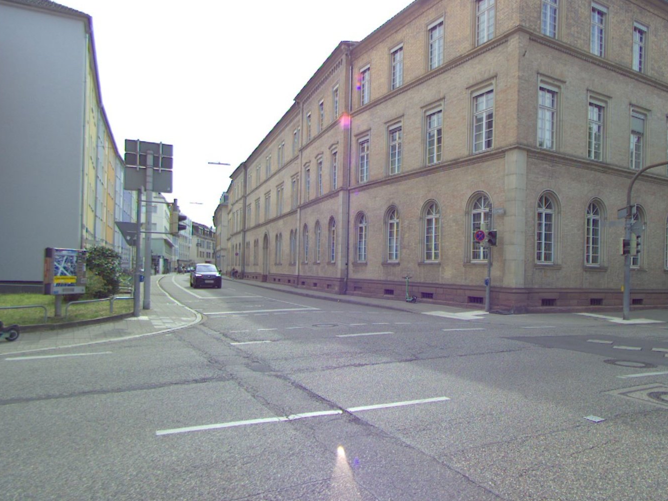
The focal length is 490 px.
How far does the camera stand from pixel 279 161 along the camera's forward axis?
4509 centimetres

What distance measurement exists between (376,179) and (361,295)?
233 inches

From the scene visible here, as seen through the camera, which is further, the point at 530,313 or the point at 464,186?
the point at 464,186

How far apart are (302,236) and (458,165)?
17.7m

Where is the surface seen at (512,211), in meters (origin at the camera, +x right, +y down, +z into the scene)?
(6.55, -1.37, 17.80)

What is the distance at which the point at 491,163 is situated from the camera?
18.9 metres

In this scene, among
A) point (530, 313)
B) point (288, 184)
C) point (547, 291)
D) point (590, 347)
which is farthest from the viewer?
point (288, 184)

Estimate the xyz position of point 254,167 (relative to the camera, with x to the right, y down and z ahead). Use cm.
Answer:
(-899, -908, 5647)

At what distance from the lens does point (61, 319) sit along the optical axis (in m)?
11.4

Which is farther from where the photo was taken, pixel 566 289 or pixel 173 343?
pixel 566 289

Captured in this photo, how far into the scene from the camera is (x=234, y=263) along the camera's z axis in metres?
65.7

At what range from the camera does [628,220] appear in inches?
861

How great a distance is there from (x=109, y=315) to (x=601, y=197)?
1923cm

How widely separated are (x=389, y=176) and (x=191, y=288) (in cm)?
1319

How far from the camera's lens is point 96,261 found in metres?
17.3

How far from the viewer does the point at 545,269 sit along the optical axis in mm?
18784

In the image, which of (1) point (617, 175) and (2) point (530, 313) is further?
(1) point (617, 175)

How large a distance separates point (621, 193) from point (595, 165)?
219 centimetres

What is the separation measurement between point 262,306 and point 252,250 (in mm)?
39113

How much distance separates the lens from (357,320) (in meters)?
12.9

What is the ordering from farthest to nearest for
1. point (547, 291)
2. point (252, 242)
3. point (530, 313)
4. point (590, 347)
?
1. point (252, 242)
2. point (547, 291)
3. point (530, 313)
4. point (590, 347)

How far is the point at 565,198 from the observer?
63.6 feet

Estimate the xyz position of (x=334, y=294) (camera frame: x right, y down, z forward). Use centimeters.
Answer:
(1, 223, 2588)
